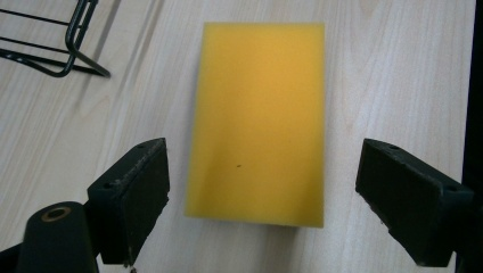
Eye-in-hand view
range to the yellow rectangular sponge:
129 millimeters
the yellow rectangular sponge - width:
67 millimeters
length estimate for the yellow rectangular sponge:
107 millimeters
